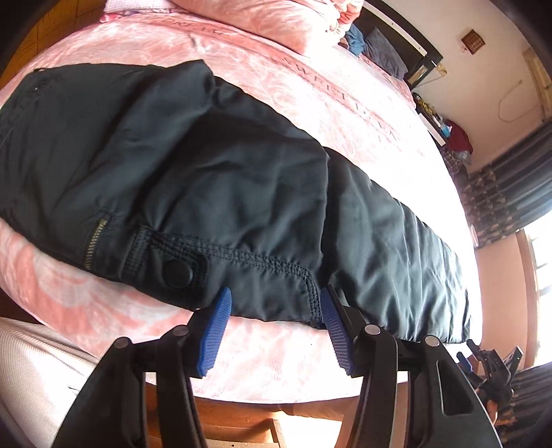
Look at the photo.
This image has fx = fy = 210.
* **more remote of pixel (215, 373) and pixel (278, 336):** pixel (278, 336)
* **range offset pixel (360, 141) behind pixel (343, 358):** 282 millimetres
* **pixel (349, 384) distance from viewpoint:** 162 millimetres
* **pixel (323, 133) z-depth:** 302 millimetres
* **range to pixel (222, 188):** 151 millimetres
